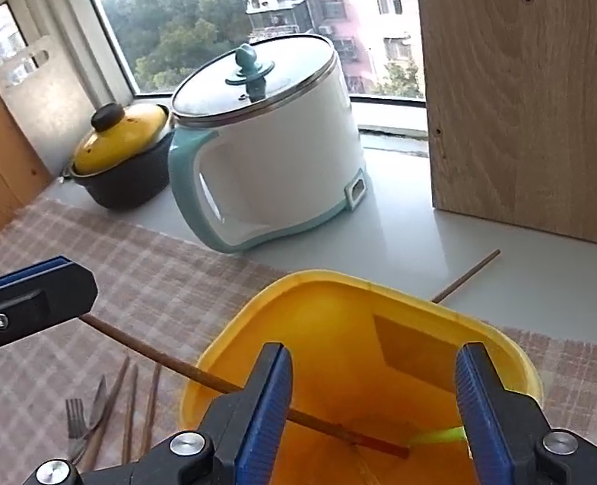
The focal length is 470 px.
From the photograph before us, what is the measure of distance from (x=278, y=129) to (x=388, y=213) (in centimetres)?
14.3

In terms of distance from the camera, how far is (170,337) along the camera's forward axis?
0.42m

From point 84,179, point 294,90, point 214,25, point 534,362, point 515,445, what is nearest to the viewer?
point 515,445

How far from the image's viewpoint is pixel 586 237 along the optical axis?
13.82 inches

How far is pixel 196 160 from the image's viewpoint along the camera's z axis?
0.39 m

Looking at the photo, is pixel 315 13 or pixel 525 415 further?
pixel 315 13

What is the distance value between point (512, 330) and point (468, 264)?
0.08 meters

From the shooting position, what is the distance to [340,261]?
43.0 centimetres

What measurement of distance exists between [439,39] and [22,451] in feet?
1.78

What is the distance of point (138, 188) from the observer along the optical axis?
1.934 feet

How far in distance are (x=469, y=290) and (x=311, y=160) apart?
18.0cm

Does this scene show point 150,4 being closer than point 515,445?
No

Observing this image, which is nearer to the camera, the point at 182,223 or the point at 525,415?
the point at 525,415

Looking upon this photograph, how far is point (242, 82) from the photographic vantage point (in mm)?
416

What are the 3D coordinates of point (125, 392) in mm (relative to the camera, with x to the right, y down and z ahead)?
(-162, 136, 395)

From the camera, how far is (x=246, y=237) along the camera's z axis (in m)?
0.45

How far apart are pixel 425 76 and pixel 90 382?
1.376 ft

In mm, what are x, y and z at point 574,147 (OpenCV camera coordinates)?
(214, -75, 315)

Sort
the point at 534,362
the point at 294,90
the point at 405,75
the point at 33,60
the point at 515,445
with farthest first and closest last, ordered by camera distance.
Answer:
the point at 33,60 → the point at 405,75 → the point at 294,90 → the point at 534,362 → the point at 515,445

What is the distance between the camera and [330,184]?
443 mm

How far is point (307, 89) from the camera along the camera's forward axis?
0.38 metres

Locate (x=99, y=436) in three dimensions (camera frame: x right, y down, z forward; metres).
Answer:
(-0.183, 0.170, 0.366)

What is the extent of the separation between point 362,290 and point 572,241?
25.1 cm
